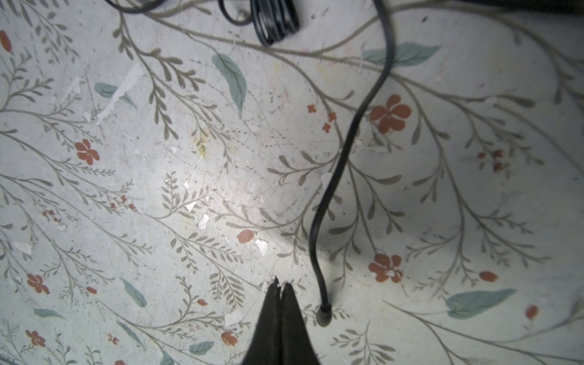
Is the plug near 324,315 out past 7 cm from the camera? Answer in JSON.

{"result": true}

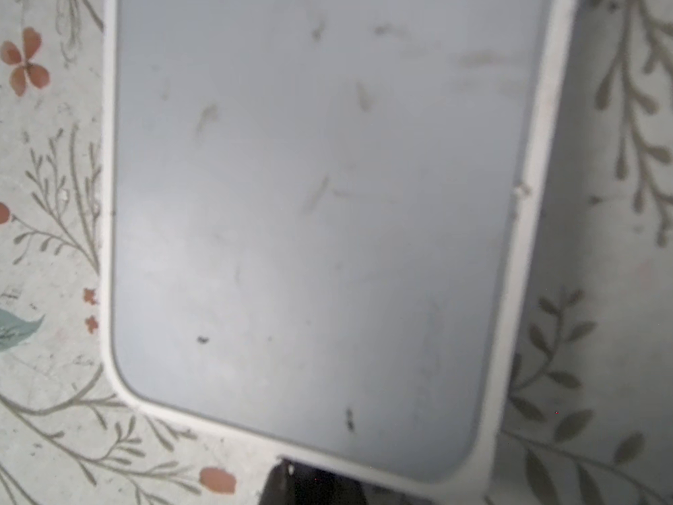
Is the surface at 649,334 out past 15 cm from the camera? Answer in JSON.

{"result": false}

